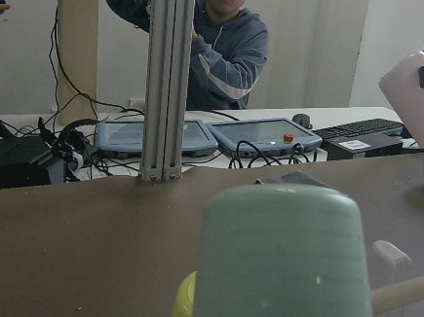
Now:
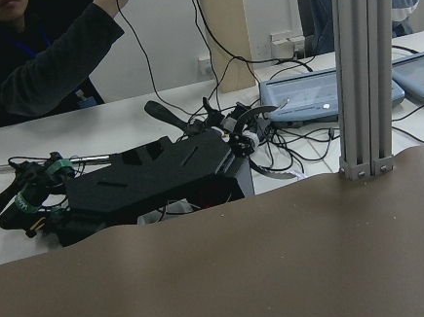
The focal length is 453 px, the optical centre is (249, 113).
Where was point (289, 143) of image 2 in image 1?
[110, 167]
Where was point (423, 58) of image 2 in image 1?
[241, 125]
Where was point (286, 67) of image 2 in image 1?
[128, 114]
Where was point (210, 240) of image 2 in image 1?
[8, 207]
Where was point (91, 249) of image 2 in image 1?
out of view
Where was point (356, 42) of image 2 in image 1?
[160, 68]
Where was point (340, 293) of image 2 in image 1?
[107, 244]
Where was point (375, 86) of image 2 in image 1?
[172, 106]
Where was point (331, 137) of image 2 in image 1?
hidden
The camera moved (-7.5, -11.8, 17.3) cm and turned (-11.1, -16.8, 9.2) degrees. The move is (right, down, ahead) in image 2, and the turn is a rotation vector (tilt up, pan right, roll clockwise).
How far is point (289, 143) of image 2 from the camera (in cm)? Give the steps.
Same point in image 1: (110, 167)
Lens distortion: small
Without the rotation = (110, 167) rotated by (11.1, 16.8, -9.2) degrees = (250, 88)
Shift in y = 88 - 143 = -55 px
Pixels from centre = 88 - 113 = -25 px
Depth = (focal length × move down - pixels from centre × move ahead) / shift = (453 × (-11.8) - (-25) × 17.3) / (-55) = (-5345.4 - (-432.5)) / (-55) = -4912.9 / (-55) = 89.3 cm
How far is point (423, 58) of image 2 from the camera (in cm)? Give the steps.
Same point in image 1: (241, 125)
Lens distortion: small
Without the rotation = (241, 125) rotated by (11.1, 16.8, -9.2) degrees = (373, 25)
Shift in x = 373 - 423 = -50 px
Pixels from centre = 373 - 249 = 124 px
Depth = (focal length × move right - pixels from centre × move ahead) / shift = (453 × (-7.5) - 124 × 17.3) / (-50) = (-3397.5 - 2145.2) / (-50) = -5542.7 / (-50) = 110.9 cm
